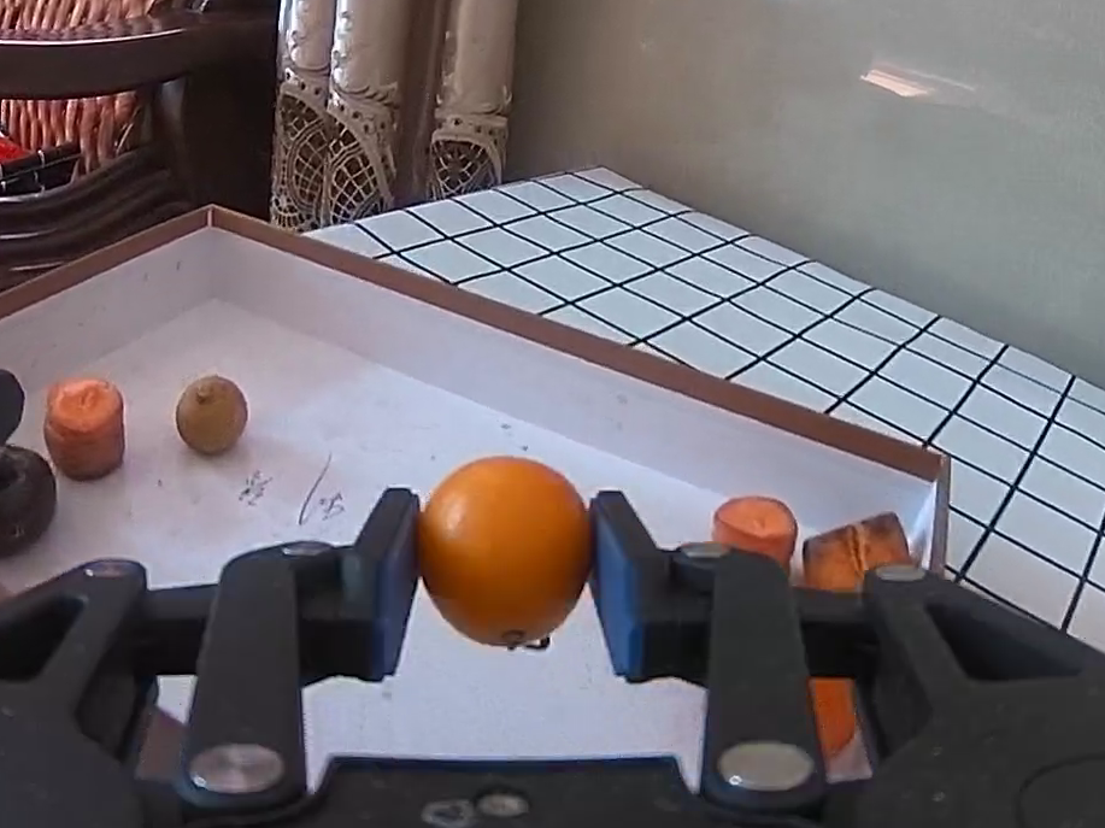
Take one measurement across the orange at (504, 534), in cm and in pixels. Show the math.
Real size ≈ 2.9 cm
Endpoints: (504, 457), (504, 645)
Apparent size = 645 - 457 = 188 px
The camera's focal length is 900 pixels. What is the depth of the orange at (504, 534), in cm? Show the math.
Distance from the camera = focal length × real size / apparent size = 900 × 2.9 / 188 = 13.9 cm
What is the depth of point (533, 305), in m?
0.46
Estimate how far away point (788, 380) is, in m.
0.42
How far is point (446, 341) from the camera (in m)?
0.36
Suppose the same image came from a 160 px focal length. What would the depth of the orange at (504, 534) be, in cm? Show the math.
Distance from the camera = focal length × real size / apparent size = 160 × 2.9 / 188 = 2.5 cm
